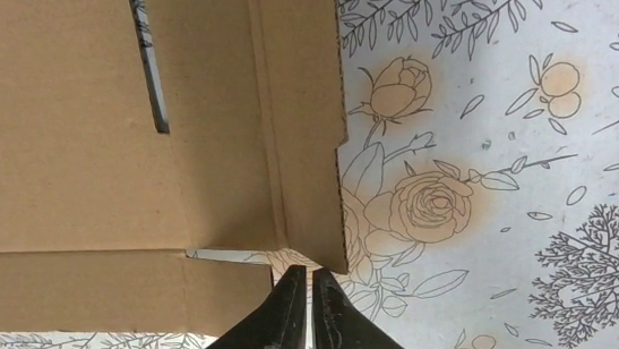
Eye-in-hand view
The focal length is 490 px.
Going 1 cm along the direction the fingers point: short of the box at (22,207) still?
Yes.
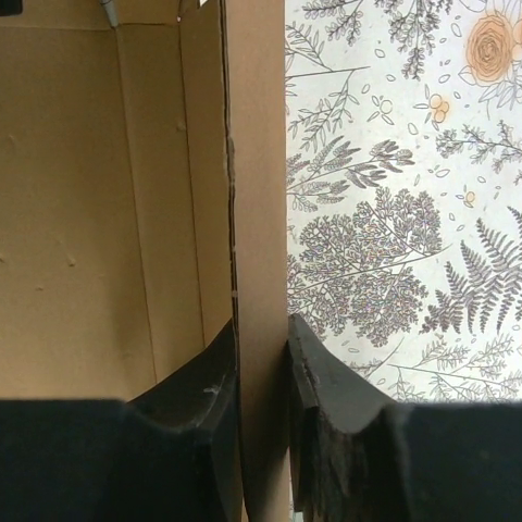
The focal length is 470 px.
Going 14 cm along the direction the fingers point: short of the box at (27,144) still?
No.
